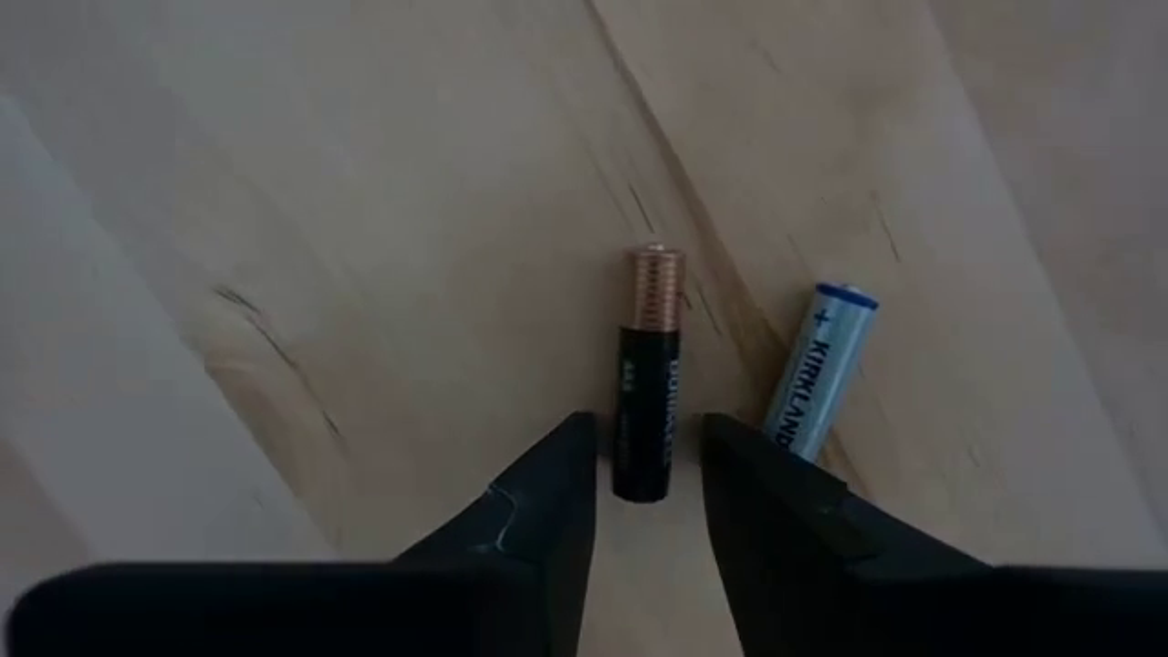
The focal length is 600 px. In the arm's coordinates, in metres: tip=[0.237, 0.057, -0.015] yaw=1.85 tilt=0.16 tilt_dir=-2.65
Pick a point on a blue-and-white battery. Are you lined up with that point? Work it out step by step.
Blue-and-white battery: at (814, 373)
Going straight down, the gripper lands at: (647, 432)
Gap right in the image ≈ 0.027 m
Gap up in the image ≈ 0.014 m
Image right, in the arm's axes = (cos(yaw), sin(yaw)) = (cos(1.85), sin(1.85)) = (-0.276, 0.961)
Image up, in the arm's axes = (-sin(yaw), cos(yaw)) = (-0.961, -0.276)
Move = gap right · image right + gap up · image up = 0.027 · (-0.276, 0.961) + 0.014 · (-0.961, -0.276) = (-0.021, 0.022) m
New position = tip + move = (0.237, 0.057) + (-0.021, 0.022) = (0.216, 0.079) m
Length of the move = √((-0.021)² + 0.022²) = 0.030 m
Lined up (within 0.02 m)? 0.030 ≥ 0.02, so no
